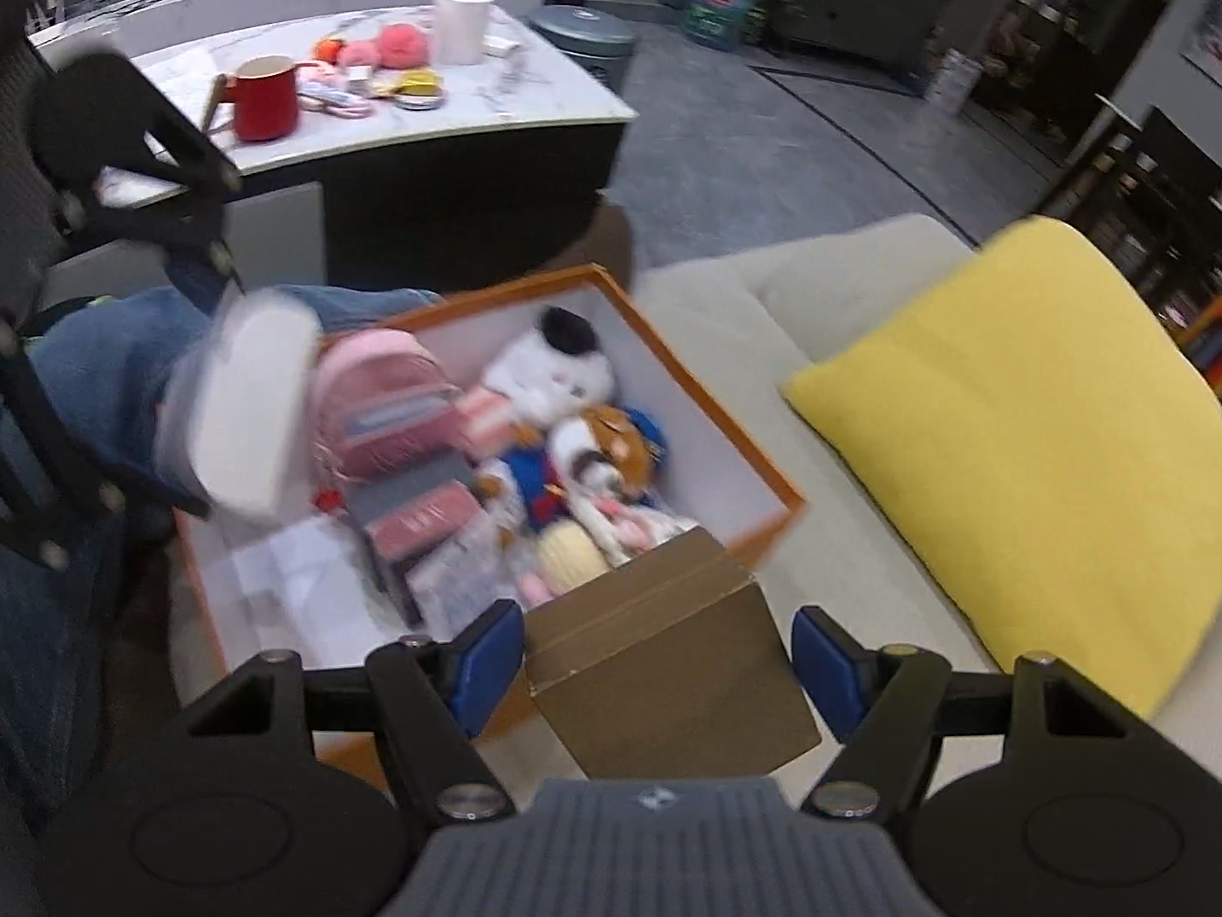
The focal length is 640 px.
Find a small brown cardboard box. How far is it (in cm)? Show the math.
Position in the image: (659, 670)
Endpoints: (558, 737), (775, 629)
Size in pixels = √((775 - 558)² + (737 - 629)²) = 242 px
Physical size ≈ 5.2 cm
Depth = focal length × physical size / size in pixels = 640 × 5.2 / 242 = 13.8 cm
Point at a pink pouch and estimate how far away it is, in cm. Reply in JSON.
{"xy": [384, 403], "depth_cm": 33.8}
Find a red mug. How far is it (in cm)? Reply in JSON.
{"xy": [261, 88], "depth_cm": 54.8}
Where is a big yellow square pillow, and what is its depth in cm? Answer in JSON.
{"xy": [1071, 480], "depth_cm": 46.6}
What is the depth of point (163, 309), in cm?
31.1
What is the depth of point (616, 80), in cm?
119.7
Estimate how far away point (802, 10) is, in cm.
250.5
